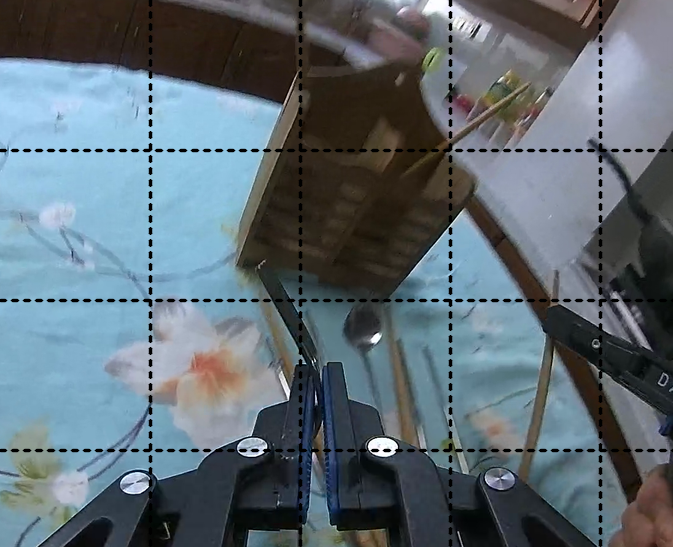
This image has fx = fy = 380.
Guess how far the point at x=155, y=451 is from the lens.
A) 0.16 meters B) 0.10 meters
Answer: A
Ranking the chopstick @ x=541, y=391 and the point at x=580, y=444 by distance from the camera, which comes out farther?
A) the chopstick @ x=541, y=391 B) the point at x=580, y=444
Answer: B
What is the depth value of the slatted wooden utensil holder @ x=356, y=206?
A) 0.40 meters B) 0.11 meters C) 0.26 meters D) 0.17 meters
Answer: C
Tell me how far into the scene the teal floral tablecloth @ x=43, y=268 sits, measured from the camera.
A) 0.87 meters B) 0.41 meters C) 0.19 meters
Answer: C
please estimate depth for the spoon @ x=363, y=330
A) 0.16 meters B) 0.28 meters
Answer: B
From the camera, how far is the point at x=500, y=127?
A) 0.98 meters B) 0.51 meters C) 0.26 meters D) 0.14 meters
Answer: A
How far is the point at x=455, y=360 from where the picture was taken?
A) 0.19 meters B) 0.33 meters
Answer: B
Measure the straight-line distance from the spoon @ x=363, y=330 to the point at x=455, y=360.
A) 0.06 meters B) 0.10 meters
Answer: B
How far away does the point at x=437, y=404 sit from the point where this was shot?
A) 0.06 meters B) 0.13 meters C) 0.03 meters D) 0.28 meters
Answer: D
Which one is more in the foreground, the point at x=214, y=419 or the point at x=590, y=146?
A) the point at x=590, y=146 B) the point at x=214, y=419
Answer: B
